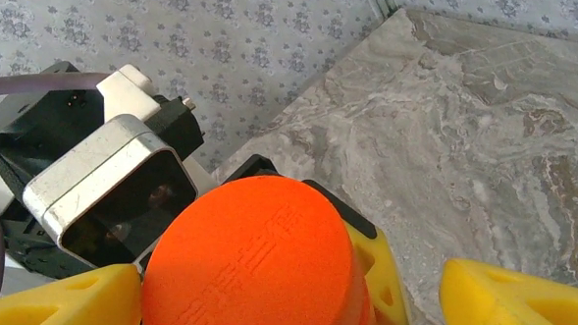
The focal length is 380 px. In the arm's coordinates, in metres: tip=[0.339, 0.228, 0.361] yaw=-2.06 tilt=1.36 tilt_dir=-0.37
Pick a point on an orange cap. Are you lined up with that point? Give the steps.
Orange cap: at (253, 282)
Spot straight below the gripper: (291, 280)
Gap right in the picture ≈ -0.001 m
Gap up in the picture ≈ -0.007 m
Picture right, in the arm's axes = (cos(yaw), sin(yaw)) = (cos(-2.06), sin(-2.06)) = (-0.470, -0.883)
Picture up, in the arm's axes = (-sin(yaw), cos(yaw)) = (0.883, -0.470)
Move = gap right × picture right + gap up × picture up = -0.001 × (-0.470, -0.883) + (-0.007) × (0.883, -0.470) = (-0.006, 0.004) m
New position = tip + move = (0.339, 0.228) + (-0.006, 0.004) = (0.333, 0.232) m
Distance to move = √((-0.006)² + 0.004²) = 0.007 m
Lined up (within 0.02 m)? 0.007 < 0.02, so yes
